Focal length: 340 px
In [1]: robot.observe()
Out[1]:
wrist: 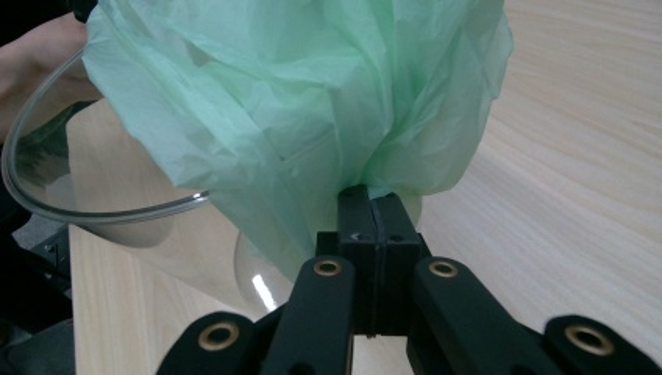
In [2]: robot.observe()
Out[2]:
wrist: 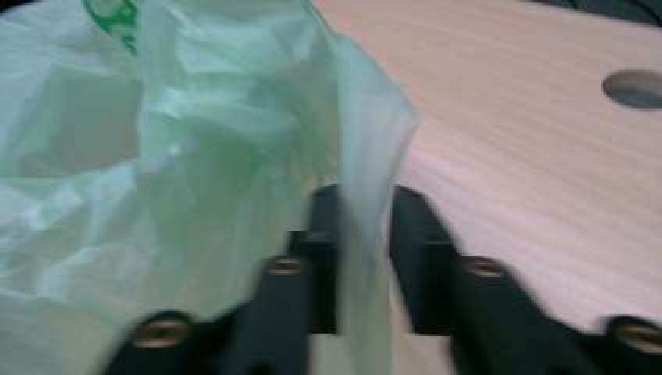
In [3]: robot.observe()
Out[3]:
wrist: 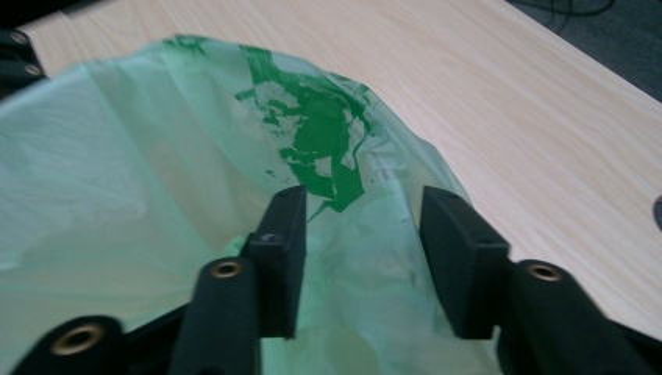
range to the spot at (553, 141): 28 cm.
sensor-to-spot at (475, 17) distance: 35 cm.
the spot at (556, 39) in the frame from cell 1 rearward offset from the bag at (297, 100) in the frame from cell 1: 22 cm.
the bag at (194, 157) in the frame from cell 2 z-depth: 17 cm.
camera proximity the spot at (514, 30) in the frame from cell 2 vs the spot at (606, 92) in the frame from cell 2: The spot at (606, 92) in the frame from cell 2.
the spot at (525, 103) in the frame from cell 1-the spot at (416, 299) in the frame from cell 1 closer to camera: The spot at (416, 299) in the frame from cell 1.
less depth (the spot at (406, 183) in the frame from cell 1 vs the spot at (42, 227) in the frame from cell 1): The spot at (406, 183) in the frame from cell 1.
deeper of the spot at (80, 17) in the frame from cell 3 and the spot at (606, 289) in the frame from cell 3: The spot at (80, 17) in the frame from cell 3.
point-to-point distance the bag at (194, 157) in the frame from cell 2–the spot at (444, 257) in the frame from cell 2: 14 cm.
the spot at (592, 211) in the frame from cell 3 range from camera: 26 cm.
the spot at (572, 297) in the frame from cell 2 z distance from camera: 19 cm.
